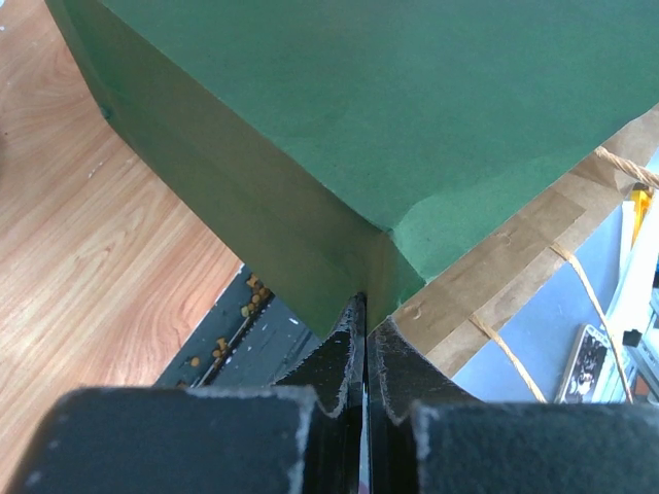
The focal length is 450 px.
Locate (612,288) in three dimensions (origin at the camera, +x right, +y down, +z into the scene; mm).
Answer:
(424, 62, 628)

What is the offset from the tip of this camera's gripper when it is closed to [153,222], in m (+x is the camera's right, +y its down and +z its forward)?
(-0.133, -0.036, 0.172)

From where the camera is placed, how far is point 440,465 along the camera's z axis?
0.032 m

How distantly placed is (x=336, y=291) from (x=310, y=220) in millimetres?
30

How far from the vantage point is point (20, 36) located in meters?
0.281

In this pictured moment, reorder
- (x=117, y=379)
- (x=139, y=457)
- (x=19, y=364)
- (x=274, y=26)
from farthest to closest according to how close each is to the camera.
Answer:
(x=117, y=379) → (x=19, y=364) → (x=274, y=26) → (x=139, y=457)

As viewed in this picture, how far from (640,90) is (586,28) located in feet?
0.104

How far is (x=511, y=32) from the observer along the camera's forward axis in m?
0.142

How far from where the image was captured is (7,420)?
285 mm

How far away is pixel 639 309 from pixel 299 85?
705 mm

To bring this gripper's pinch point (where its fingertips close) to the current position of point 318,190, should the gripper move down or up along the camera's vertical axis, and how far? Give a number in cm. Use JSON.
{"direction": "up", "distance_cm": 3.3}

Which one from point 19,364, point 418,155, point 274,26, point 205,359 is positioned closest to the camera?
point 418,155

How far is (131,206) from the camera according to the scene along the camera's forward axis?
313 millimetres

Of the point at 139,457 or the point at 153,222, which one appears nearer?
the point at 139,457

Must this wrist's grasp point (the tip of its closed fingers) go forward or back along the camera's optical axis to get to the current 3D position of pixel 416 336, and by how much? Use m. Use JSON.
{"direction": "forward", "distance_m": 0.053}

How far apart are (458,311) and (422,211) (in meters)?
0.118

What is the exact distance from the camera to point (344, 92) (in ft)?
0.411

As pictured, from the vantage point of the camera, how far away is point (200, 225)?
0.336 m

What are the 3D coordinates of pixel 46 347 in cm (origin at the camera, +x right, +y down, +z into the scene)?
(-17.6, 6.3, 29.2)

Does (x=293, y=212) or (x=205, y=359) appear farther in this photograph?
(x=205, y=359)

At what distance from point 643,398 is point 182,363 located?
2.401 feet

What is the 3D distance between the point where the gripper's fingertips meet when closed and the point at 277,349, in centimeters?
23.5

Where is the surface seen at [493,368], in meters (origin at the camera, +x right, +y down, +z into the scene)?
(0.193, 0.143, 0.504)

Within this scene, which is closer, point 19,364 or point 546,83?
point 546,83

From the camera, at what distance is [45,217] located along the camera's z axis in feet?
0.952

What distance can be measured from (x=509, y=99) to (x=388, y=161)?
1.77 inches

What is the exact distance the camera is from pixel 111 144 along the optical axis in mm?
306
